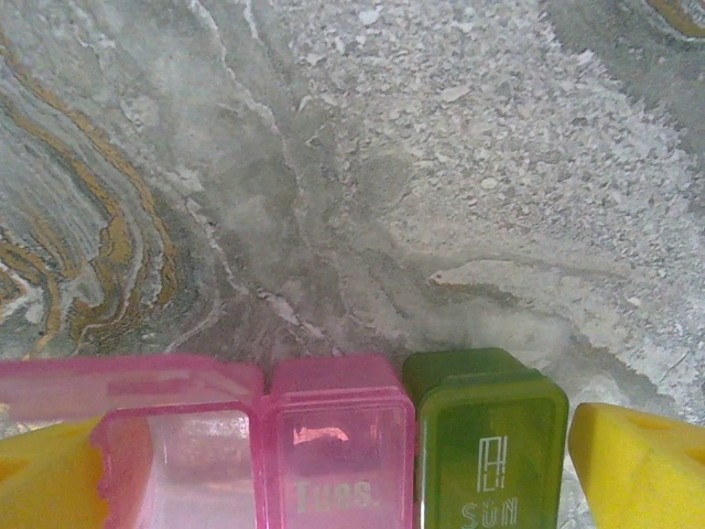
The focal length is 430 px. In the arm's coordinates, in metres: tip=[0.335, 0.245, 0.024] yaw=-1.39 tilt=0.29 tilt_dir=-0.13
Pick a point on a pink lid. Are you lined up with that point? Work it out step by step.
Pink lid: at (338, 473)
Where the gripper would land: (358, 427)
Gap right in the image ≈ -0.005 m
Gap up in the image ≈ -0.002 m
Image right, in the arm's axes = (cos(yaw), sin(yaw)) = (cos(-1.39), sin(-1.39)) = (0.180, -0.984)
Image up, in the arm's axes = (-sin(yaw), cos(yaw)) = (0.984, 0.180)
Move = gap right × image right + gap up × image up = -0.005 × (0.180, -0.984) + (-0.002) × (0.984, 0.180) = (-0.003, 0.005) m
Goal = tip + move = (0.335, 0.245) + (-0.003, 0.005) = (0.332, 0.250) m
Length of the move = √((-0.003)² + 0.005²) = 0.006 m
Lined up (within 0.02 m)? 0.006 < 0.02, so yes
